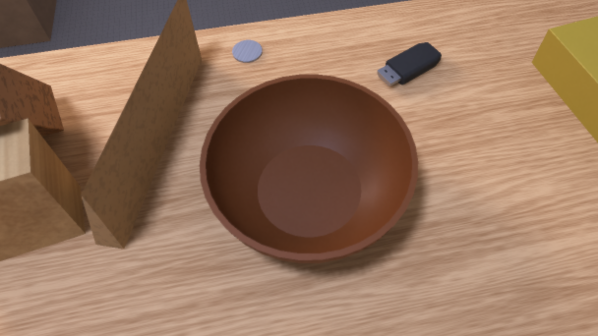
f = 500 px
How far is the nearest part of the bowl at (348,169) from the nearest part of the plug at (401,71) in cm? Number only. 4.4
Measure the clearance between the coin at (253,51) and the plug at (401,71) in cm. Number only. 8.0
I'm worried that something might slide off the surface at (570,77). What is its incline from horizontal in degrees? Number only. 90
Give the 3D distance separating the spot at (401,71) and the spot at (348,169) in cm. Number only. 7.9
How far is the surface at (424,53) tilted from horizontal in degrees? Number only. 1
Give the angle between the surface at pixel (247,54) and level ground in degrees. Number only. 0
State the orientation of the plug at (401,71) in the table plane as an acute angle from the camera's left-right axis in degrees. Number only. 34
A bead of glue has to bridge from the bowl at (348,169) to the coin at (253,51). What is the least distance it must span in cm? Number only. 6.1
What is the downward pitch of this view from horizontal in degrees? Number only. 59
